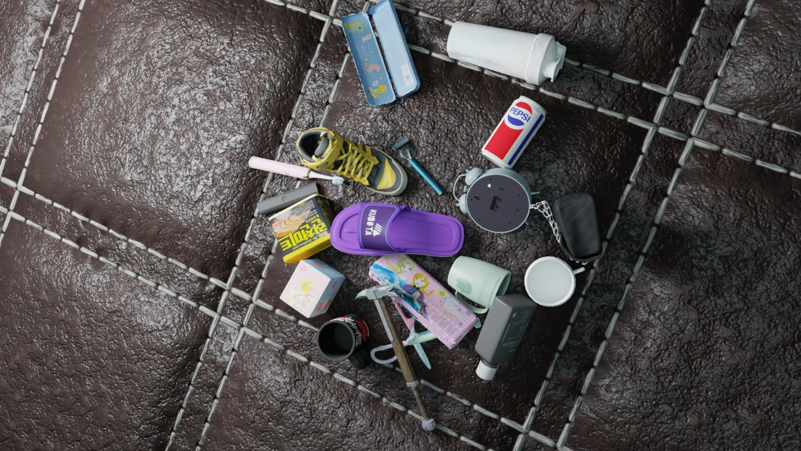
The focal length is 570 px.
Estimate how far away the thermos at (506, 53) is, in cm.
111.6
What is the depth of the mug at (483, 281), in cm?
112.9
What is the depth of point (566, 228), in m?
0.993
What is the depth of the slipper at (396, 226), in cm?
112.6
